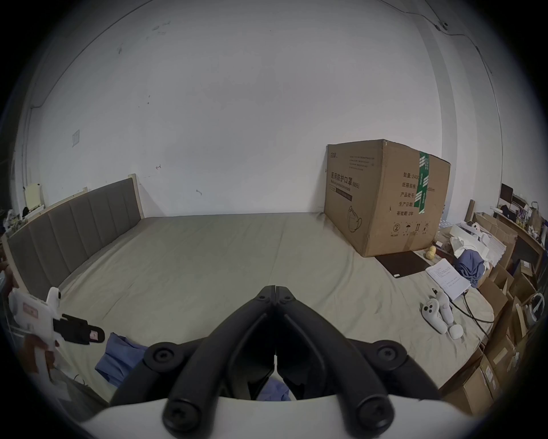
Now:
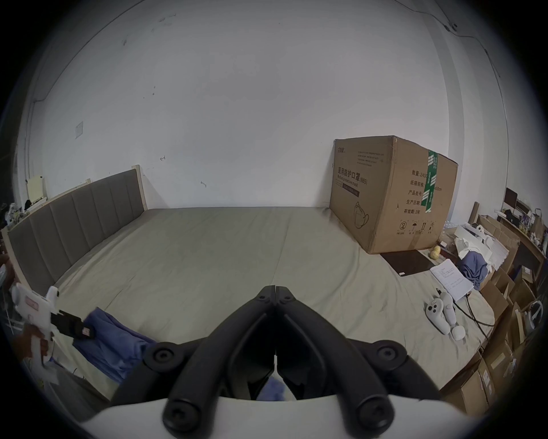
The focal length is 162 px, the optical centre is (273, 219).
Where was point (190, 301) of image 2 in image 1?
[187, 308]
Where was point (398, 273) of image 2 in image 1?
[393, 274]
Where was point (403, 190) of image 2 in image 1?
[395, 192]
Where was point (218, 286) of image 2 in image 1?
[214, 292]
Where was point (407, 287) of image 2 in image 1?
[402, 289]
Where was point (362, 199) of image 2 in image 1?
[354, 203]
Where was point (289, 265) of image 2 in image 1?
[284, 270]
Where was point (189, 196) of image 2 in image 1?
[185, 204]
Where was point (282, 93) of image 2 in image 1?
[274, 100]
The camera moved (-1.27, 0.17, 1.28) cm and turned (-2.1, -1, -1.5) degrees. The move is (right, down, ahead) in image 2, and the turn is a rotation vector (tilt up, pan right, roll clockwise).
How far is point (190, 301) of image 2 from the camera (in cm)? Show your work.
Same point in image 1: (187, 308)
Lens distortion: too large to triangulate
Estimated depth: about 39.0 cm
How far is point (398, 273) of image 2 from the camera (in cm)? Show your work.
Same point in image 1: (393, 274)
Lens distortion: too large to triangulate
Estimated depth: about 48.7 cm
